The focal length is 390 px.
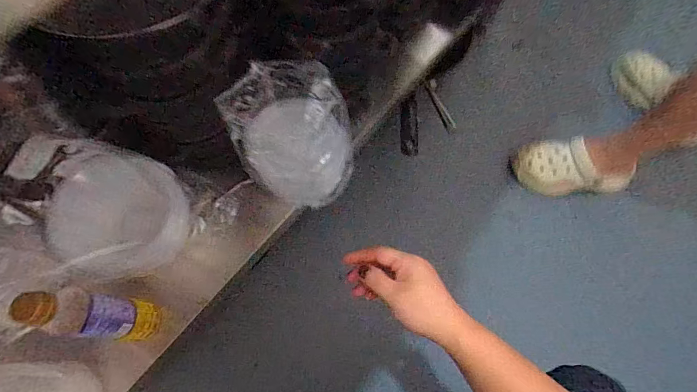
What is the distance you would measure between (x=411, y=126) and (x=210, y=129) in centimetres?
38.9

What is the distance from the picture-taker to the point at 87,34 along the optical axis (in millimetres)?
435

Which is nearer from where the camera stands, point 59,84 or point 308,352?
point 59,84

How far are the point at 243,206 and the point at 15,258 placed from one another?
30.8 cm

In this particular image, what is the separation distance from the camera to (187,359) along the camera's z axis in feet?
2.294

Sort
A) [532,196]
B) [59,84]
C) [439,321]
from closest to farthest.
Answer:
1. [439,321]
2. [59,84]
3. [532,196]

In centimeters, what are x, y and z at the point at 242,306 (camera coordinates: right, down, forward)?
(-20.8, 21.7, 76.1)

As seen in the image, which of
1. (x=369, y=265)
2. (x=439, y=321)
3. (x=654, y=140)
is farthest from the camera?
(x=654, y=140)

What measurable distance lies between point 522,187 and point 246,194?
0.603 m

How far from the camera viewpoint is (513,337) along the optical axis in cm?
79.1

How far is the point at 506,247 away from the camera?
858 mm

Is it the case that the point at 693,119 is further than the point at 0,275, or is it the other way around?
the point at 693,119

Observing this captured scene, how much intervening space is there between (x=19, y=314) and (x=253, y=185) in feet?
1.111

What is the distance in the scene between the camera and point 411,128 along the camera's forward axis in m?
0.779

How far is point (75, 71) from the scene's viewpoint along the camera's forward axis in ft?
1.496

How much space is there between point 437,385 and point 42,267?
0.678m

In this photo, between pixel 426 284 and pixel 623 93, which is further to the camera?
pixel 623 93

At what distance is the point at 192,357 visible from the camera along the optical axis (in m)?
0.704

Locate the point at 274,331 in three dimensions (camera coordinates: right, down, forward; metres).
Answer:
(-0.147, 0.271, 0.773)

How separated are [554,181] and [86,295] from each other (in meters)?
0.852

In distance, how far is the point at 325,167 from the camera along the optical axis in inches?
25.29

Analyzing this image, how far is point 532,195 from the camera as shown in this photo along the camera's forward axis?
0.849 metres

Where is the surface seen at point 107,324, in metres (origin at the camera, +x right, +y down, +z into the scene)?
(-0.293, 0.157, 0.470)
